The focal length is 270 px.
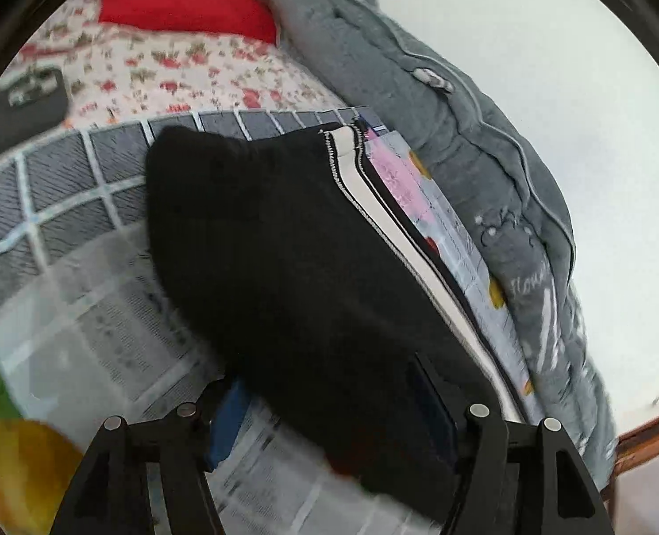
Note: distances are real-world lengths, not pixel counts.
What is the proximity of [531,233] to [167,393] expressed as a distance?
21.36 inches

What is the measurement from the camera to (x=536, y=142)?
1.599ft

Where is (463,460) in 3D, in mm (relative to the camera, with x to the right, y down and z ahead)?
(36, 51, 52)

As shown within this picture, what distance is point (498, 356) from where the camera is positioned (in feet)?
1.16

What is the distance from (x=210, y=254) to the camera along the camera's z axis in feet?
0.33

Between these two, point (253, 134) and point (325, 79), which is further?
point (325, 79)

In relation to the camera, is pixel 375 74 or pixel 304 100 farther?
pixel 375 74

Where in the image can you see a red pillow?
(183,6)

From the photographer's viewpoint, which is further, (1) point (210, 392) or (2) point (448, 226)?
(2) point (448, 226)

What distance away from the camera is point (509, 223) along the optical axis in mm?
388

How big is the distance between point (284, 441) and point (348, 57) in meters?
0.43

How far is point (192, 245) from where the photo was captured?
0.323 feet

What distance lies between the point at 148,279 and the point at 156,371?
0.04 m

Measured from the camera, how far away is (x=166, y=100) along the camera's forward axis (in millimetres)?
128

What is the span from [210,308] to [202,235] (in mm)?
30

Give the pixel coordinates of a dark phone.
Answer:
(22,98)

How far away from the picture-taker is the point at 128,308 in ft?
0.25

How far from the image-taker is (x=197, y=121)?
0.14 meters

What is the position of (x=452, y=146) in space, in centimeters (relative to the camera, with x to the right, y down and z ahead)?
(20.1, -20.2, 38.1)
